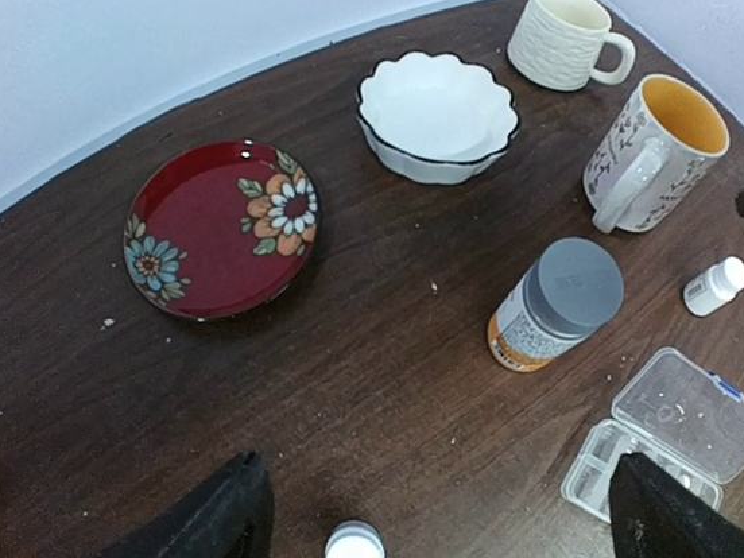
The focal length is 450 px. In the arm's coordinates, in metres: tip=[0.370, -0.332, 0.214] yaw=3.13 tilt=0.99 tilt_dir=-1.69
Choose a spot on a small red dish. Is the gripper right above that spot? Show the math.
Small red dish: at (220, 231)
Where the gripper would land: (391, 492)
Gap right in the picture ≈ -0.142 m
Gap up in the picture ≈ 0.173 m
Picture right, in the arm's axes = (cos(yaw), sin(yaw)) = (cos(3.13), sin(3.13)) = (-1.000, 0.012)
Picture up, in the arm's axes = (-sin(yaw), cos(yaw)) = (-0.012, -1.000)
Move = gap right × picture right + gap up × picture up = -0.142 × (-1.000, 0.012) + 0.173 × (-0.012, -1.000) = (0.140, -0.175) m
Goal = tip + move = (0.370, -0.332) + (0.140, -0.175) = (0.510, -0.507) m
Distance to move = √(0.140² + (-0.175)²) = 0.224 m
Lined up (within 0.02 m)? 0.224 ≥ 0.02, so no
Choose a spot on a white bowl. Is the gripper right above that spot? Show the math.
White bowl: at (440, 120)
Where the gripper would land: (391, 492)
Gap right in the picture ≈ 0.025 m
Gap up in the picture ≈ 0.308 m
Picture right, in the arm's axes = (cos(yaw), sin(yaw)) = (cos(3.13), sin(3.13)) = (-1.000, 0.012)
Picture up, in the arm's axes = (-sin(yaw), cos(yaw)) = (-0.012, -1.000)
Move = gap right × picture right + gap up × picture up = 0.025 × (-1.000, 0.012) + 0.308 × (-0.012, -1.000) = (-0.029, -0.308) m
Goal = tip + move = (0.370, -0.332) + (-0.029, -0.308) = (0.341, -0.640) m
Distance to move = √((-0.029)² + (-0.308)²) = 0.309 m
Lined up (within 0.02 m)? 0.309 ≥ 0.02, so no
